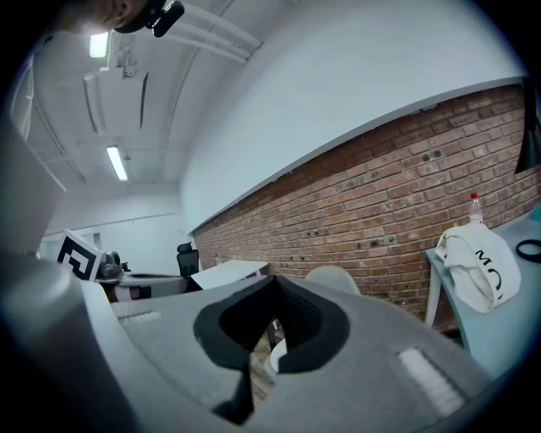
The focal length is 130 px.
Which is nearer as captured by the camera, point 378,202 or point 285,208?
point 378,202

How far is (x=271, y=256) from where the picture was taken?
1.173 meters

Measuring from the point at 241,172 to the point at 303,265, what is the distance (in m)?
0.935

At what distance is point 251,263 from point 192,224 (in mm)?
2071

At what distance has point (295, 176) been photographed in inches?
34.81

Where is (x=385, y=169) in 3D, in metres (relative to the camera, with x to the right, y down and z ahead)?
(0.581, -0.225, 0.506)

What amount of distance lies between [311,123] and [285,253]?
0.952m

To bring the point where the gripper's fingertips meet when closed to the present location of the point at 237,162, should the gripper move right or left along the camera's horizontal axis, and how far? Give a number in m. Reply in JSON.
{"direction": "left", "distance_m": 0.305}

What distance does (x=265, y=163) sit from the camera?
2.857 feet

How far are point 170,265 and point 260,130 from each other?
3959 millimetres

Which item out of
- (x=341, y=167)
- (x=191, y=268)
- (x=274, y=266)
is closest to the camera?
(x=341, y=167)

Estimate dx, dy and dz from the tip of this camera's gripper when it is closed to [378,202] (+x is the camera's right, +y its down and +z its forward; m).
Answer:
(0.566, -0.111, 0.453)

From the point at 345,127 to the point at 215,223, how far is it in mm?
2072

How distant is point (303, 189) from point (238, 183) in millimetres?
596

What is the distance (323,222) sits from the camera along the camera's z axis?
793 mm

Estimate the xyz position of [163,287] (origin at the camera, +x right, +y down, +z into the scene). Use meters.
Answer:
(-0.157, 0.108, 0.137)

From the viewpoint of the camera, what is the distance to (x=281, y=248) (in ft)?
3.541

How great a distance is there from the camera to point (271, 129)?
2.591ft

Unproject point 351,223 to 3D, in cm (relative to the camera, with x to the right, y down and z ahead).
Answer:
(46.0, 5.9, 67.4)

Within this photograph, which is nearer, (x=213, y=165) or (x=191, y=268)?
(x=213, y=165)

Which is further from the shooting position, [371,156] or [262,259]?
[262,259]

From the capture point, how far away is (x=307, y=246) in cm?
89.7

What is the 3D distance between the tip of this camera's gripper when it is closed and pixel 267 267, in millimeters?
1237

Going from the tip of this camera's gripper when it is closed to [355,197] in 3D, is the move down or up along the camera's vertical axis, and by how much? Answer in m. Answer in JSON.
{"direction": "up", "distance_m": 0.143}

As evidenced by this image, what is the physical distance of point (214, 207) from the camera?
1590 mm

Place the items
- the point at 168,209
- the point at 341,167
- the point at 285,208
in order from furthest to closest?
the point at 168,209 > the point at 285,208 > the point at 341,167

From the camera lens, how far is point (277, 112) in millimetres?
730
